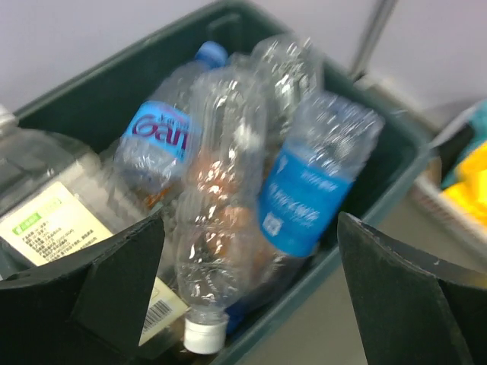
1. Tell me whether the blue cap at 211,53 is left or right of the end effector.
Left, that's it.
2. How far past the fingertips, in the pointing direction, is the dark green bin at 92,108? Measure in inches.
Something like 6.5 inches.
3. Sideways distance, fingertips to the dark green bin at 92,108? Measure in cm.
Roughly 15.7 centimeters to the left for the dark green bin at 92,108.
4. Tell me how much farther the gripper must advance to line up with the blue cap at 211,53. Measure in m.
Approx. 0.220 meters.
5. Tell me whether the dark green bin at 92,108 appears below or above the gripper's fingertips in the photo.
In the photo, the dark green bin at 92,108 is above the gripper's fingertips.
